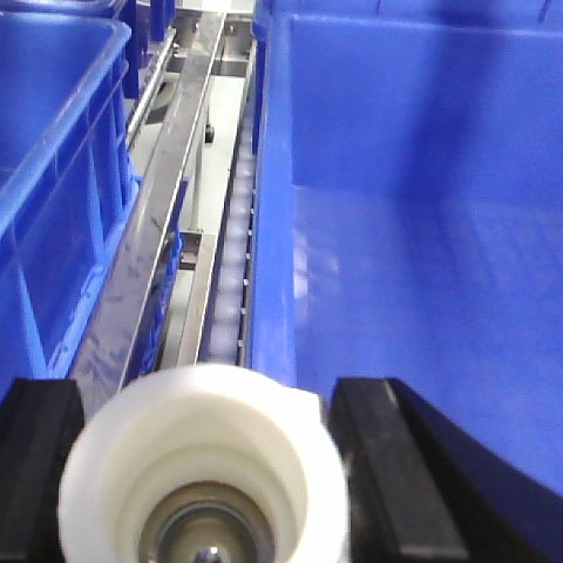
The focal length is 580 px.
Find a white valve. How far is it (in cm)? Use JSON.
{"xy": [202, 440], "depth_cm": 10.7}
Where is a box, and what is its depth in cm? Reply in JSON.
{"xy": [418, 269], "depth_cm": 49.2}
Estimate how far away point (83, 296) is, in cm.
48.7
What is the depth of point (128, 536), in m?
0.101
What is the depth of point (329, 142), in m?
0.529
